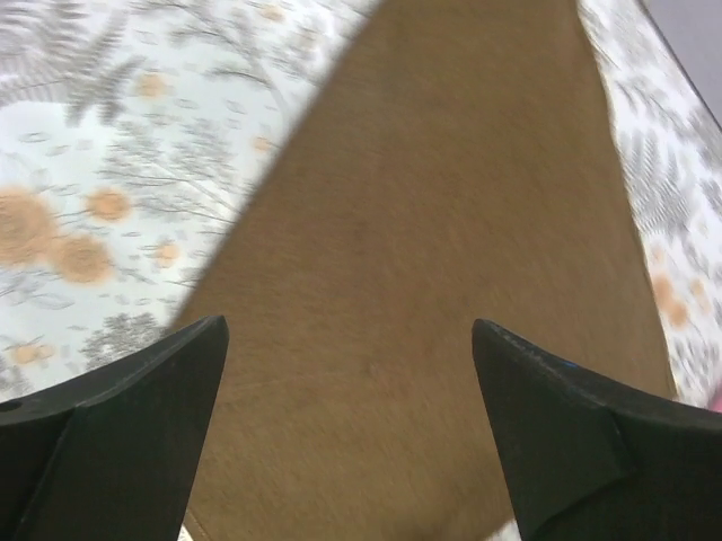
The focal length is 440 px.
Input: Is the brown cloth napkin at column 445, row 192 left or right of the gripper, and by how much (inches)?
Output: Should be 3.0 inches right.
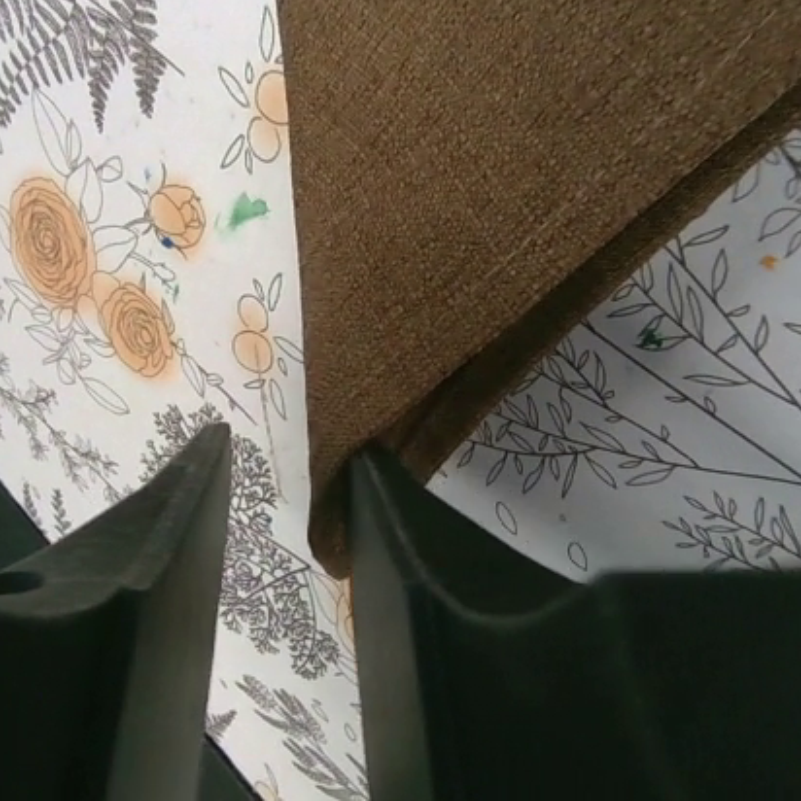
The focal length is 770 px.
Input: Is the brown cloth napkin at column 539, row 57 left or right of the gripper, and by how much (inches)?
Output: Should be 1.6 inches right.
